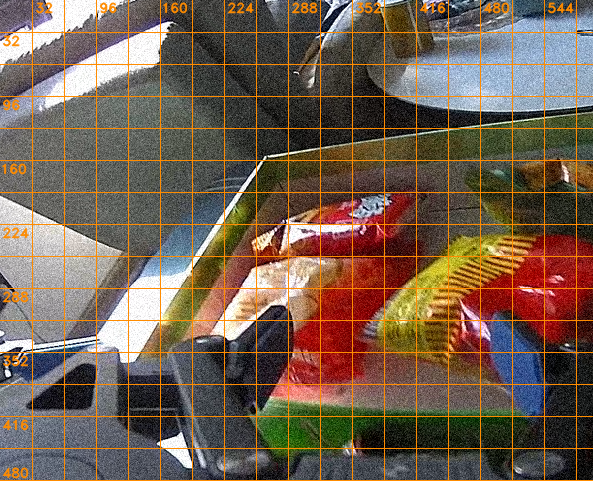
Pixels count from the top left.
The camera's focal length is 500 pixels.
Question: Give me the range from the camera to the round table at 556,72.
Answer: 61.5 centimeters

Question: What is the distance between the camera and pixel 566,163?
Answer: 19.9 centimeters

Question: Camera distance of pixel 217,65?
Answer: 56.1 centimeters

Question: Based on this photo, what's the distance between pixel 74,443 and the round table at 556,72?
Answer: 73.0 centimeters

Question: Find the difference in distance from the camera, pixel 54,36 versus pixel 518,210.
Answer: 38.9 centimeters

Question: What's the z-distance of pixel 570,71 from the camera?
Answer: 60.2 centimeters

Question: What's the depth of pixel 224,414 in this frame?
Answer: 7.3 centimeters

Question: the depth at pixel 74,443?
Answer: 6.2 centimeters

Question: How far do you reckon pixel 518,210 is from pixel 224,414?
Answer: 17.4 centimeters

